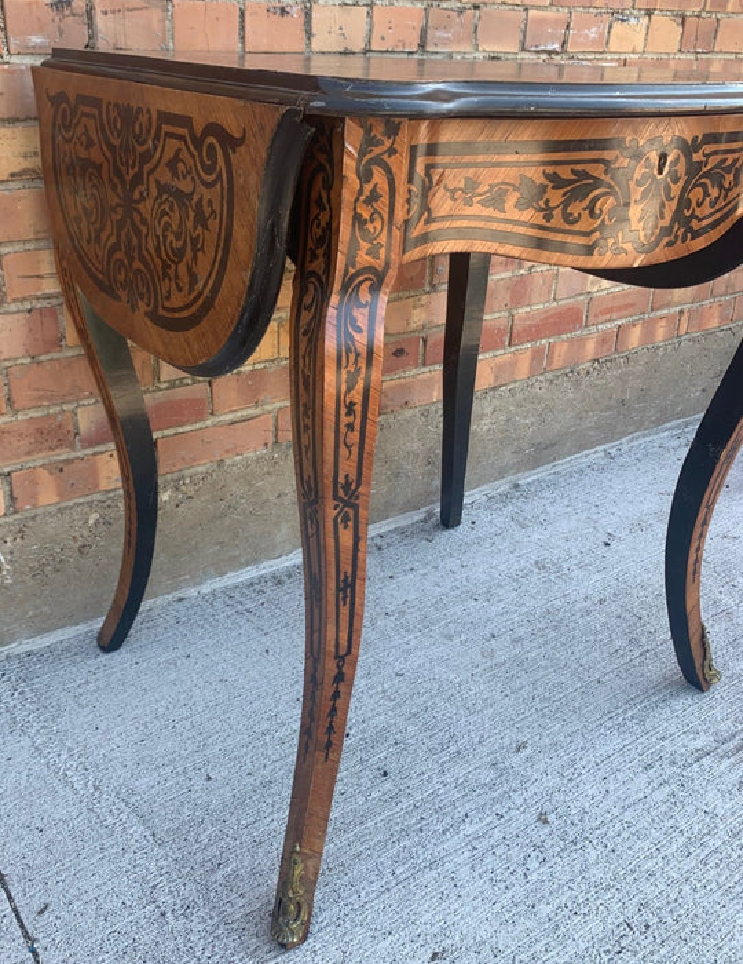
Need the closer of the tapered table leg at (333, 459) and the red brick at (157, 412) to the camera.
The tapered table leg, it seems.
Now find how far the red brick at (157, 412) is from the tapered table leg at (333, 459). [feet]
2.3 feet
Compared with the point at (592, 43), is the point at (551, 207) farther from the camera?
nope
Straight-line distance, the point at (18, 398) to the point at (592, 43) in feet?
Around 3.6 feet.
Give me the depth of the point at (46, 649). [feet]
The depth is 6.4 feet.
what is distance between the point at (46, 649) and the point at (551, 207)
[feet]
Just about 3.3 feet.
